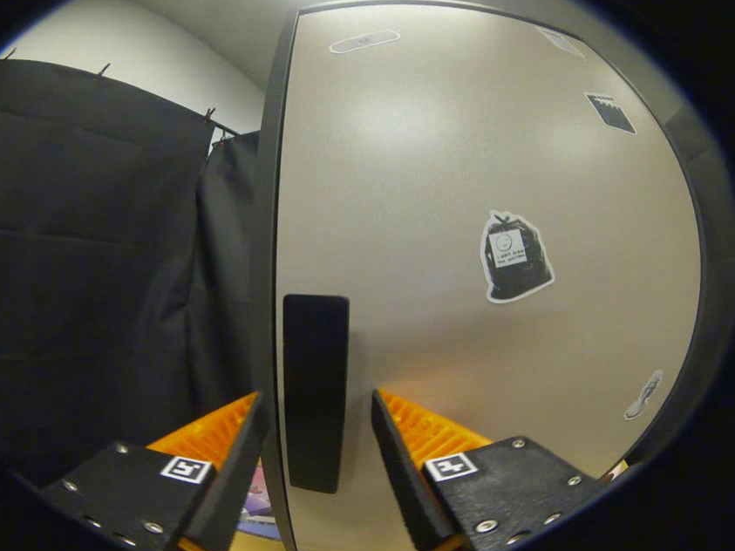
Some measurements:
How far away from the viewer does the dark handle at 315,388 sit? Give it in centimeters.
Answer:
roughly 12.1 cm
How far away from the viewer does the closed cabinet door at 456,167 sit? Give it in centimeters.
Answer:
roughly 14.6 cm
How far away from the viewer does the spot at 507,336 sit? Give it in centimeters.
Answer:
roughly 13.6 cm
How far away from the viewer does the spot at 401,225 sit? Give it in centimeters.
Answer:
roughly 14.8 cm
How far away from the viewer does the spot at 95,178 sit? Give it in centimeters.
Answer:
roughly 35.1 cm
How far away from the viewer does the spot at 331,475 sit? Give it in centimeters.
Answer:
roughly 11.6 cm
